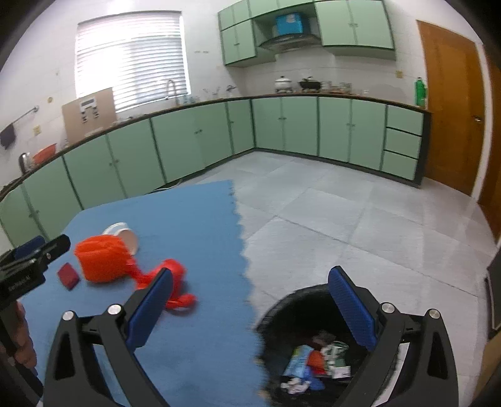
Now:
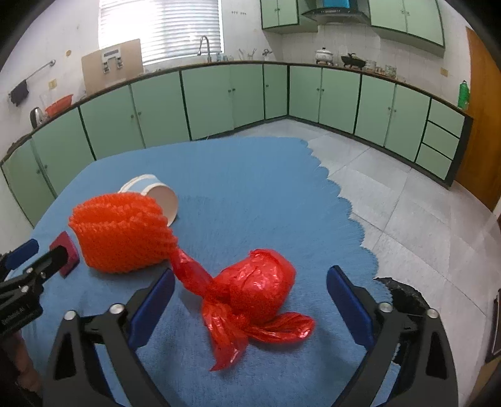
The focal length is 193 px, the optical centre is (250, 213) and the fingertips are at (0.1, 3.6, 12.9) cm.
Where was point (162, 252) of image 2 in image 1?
[127, 270]
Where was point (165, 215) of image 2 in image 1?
[129, 247]
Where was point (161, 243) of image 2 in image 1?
[126, 264]
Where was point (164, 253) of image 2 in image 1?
[129, 270]
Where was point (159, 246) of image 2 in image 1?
[126, 266]
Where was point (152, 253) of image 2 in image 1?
[122, 269]
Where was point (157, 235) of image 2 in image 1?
[123, 258]
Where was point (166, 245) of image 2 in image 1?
[130, 264]
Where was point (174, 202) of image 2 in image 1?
[136, 239]
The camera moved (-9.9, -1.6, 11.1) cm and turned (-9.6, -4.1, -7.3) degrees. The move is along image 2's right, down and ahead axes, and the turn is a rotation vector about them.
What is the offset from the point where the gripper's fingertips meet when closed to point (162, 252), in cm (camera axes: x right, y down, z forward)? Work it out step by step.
Same point in image 1: (127, 270)
Lens distortion: too large to triangulate
Estimated depth ≈ 15.0 cm
Right of the camera ≈ -7.6 cm
Down from the camera ≈ 3.3 cm
From the fingertips = (right, down, depth) - fingertips = (-7.6, 3.3, 15.0) - (0.1, 3.6, 12.9) = (-7.7, -0.3, 2.1) cm
Between the fingers? no
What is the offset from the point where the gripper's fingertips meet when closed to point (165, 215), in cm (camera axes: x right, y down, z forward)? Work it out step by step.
Same point in image 1: (129, 247)
Lens distortion: too large to triangulate
Estimated depth ≈ 19.7 cm
Right of the camera ≈ -9.4 cm
Down from the camera ≈ 0.2 cm
From the fingertips = (right, down, depth) - fingertips = (-9.4, 0.2, 19.7) - (0.1, 3.6, 12.9) = (-9.5, -3.4, 6.8) cm
Between the fingers? no
